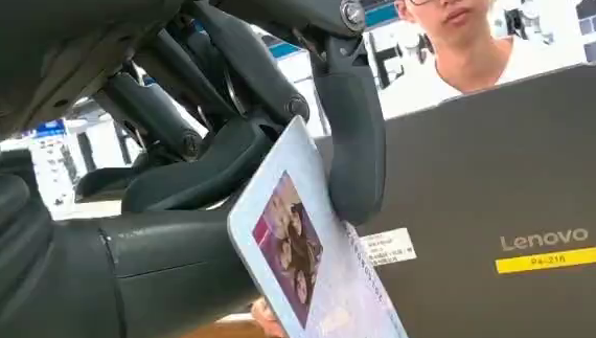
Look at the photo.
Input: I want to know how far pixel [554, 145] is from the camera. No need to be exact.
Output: Roughly 29 centimeters
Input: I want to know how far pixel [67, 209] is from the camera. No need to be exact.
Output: Roughly 65 centimeters
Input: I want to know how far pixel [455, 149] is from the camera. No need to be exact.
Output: Roughly 32 centimeters
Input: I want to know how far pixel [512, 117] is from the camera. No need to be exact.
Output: Roughly 30 centimeters
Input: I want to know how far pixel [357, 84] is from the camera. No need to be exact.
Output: Roughly 14 centimeters
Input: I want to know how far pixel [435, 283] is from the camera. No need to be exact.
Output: Roughly 35 centimeters
